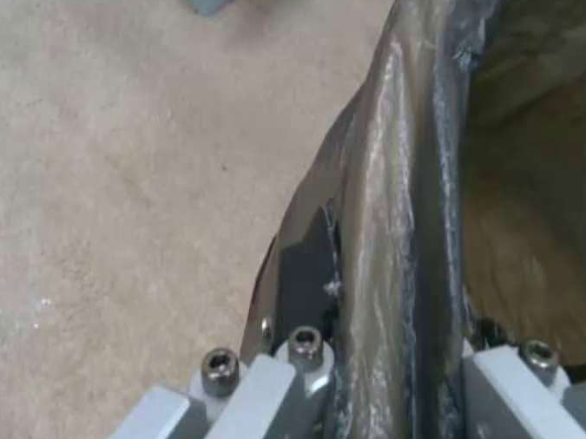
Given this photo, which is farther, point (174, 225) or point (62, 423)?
point (174, 225)

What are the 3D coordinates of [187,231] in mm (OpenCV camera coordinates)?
(-108, 10, 441)

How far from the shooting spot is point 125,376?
0.368m

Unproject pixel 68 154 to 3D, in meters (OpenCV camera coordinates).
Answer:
(-0.223, -0.048, 0.423)

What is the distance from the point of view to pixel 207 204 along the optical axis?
1.514 ft

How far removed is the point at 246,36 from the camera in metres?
0.570

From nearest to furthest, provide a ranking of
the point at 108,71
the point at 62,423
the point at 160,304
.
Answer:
the point at 62,423 → the point at 160,304 → the point at 108,71

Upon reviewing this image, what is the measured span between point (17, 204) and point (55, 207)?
31 millimetres

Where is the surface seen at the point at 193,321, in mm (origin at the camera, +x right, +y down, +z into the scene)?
(-96, 74, 408)

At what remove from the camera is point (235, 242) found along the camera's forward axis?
45.8 cm

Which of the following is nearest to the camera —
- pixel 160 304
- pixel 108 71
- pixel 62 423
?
pixel 62 423

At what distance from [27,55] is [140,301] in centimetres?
23.7

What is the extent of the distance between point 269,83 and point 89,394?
34.4cm

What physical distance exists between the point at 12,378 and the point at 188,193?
20.2cm

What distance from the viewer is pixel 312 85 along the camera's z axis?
0.581 meters

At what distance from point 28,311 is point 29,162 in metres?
0.114

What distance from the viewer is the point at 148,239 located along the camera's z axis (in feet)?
1.380

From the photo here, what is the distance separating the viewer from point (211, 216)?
45.8cm

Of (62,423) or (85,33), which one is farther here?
(85,33)

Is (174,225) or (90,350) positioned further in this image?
(174,225)

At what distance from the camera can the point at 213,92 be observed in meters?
0.518

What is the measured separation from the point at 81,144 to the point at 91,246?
87mm

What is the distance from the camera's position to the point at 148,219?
429 mm
